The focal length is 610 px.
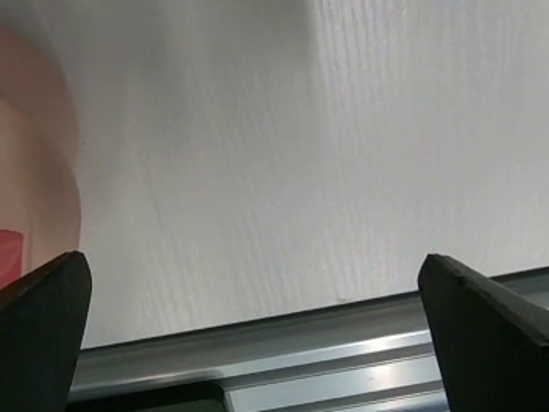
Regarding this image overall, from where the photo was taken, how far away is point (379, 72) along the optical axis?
0.682 ft

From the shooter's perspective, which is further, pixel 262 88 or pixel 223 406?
pixel 223 406

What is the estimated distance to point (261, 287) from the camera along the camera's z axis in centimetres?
26.0

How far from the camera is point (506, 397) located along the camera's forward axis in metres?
0.103

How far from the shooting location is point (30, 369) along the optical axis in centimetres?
11.1

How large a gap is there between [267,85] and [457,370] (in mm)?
116

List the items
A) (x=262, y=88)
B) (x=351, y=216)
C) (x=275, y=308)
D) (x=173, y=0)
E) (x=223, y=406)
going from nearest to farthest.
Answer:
(x=173, y=0)
(x=262, y=88)
(x=351, y=216)
(x=275, y=308)
(x=223, y=406)

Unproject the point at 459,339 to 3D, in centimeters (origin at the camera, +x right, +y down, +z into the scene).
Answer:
(3.8, 2.7, 12.7)

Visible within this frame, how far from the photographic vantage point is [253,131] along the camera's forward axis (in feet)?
0.708

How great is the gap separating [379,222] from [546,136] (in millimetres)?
71

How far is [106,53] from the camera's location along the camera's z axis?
0.193m

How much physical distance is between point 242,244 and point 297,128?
55 mm

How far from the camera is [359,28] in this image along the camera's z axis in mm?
198

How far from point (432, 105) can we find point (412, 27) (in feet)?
0.102

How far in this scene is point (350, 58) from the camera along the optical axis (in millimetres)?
204

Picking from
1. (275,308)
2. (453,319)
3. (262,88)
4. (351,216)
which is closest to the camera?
(453,319)

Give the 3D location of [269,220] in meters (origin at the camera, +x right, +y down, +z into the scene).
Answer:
(-0.002, 0.006, 0.240)

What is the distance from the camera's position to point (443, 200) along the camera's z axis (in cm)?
24.3

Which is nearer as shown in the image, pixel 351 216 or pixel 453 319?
pixel 453 319

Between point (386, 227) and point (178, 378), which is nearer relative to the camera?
point (386, 227)

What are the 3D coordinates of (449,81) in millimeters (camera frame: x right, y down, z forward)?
(62, -44, 213)

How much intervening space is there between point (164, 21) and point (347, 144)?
0.257 feet

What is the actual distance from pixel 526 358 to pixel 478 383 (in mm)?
23
